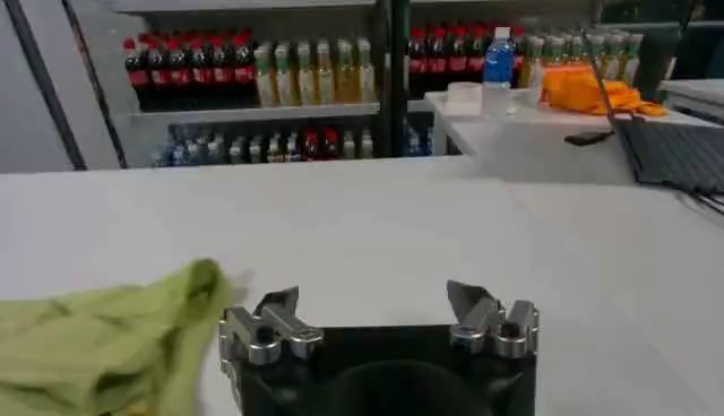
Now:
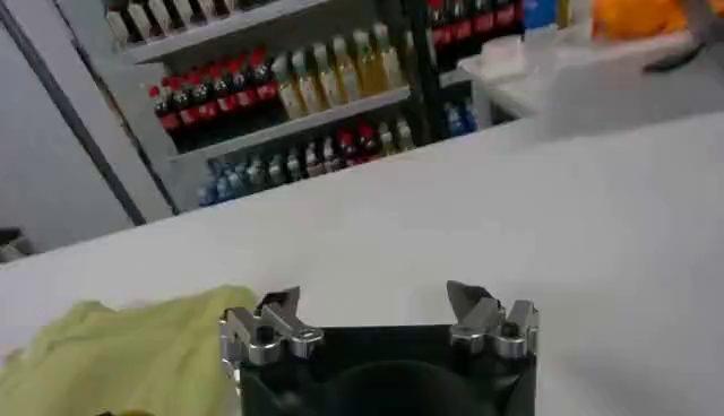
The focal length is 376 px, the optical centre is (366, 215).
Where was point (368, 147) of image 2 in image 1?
[330, 150]
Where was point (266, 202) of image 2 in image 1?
[218, 176]
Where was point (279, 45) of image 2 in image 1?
[266, 34]
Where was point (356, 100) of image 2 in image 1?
[329, 104]
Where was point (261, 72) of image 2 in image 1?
[243, 55]
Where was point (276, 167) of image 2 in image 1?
[238, 149]
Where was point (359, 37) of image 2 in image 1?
[342, 47]
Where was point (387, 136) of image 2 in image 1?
[350, 144]
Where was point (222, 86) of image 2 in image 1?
[201, 57]
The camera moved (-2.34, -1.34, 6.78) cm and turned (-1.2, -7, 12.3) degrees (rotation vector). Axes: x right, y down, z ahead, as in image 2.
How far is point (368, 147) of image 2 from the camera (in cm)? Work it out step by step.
Match in image 1: (330, 150)
Lens distortion: small
With the camera's turn undone = (330, 150) rotated by (1.2, 7, -12.3) degrees = (362, 147)
Disparity in x = 362 - 368 = -6 px, too small to triangulate
Depth: about 133.6 cm
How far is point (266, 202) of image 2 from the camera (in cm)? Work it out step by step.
Match in image 1: (218, 176)
Lens distortion: small
With the camera's turn undone = (218, 176) rotated by (1.2, 7, -12.3) degrees = (263, 196)
Disparity in y = 196 - 202 = -6 px, too small to triangulate
Depth: about 60.7 cm
